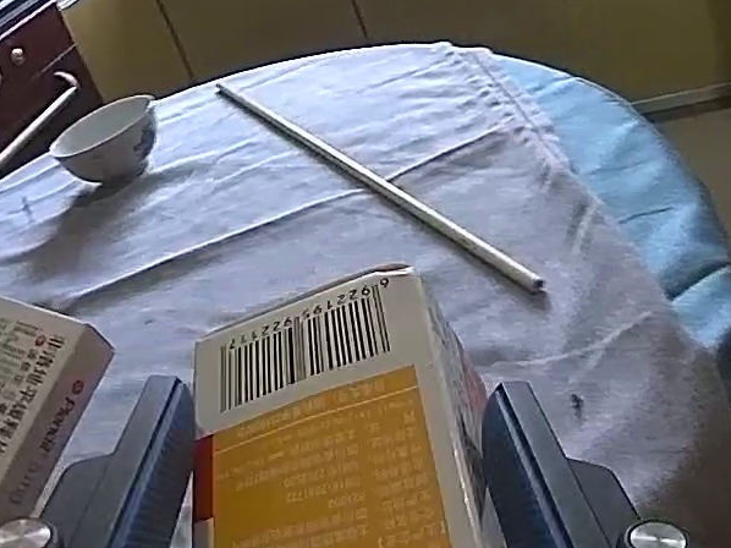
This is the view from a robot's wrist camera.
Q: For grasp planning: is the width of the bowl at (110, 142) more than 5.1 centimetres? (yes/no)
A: Yes.
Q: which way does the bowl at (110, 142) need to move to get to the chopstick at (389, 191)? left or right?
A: right
